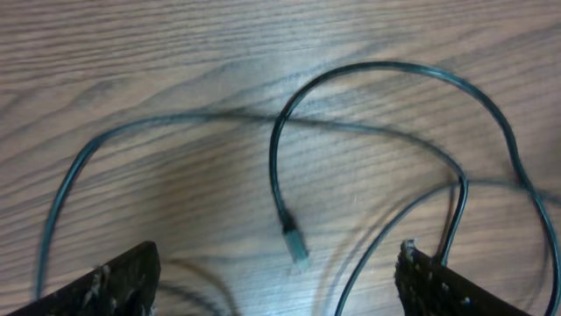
Operator: Depth estimate for pixel x=465, y=283, please. I need it in centimeters. Round it. Write numbers in words.
Robot: seven centimetres
Operator: Depth to pixel x=449, y=27, please. I need it in centimeters. Round it. Write numbers in words.
Robot: twenty centimetres
Operator: Determine the distance from pixel x=173, y=240 to pixel x=465, y=283. I need it in centimeters. Round it. Write numbers in words.
Robot: seventeen centimetres
Operator: From the camera, how far is pixel x=323, y=256 (centimeters)? Round it. Write numbers in words.
Robot: twenty-one centimetres
Operator: Estimate depth: pixel x=461, y=159. I need it in centimeters. Round it. Write numbers in words.
Robot: twenty-one centimetres
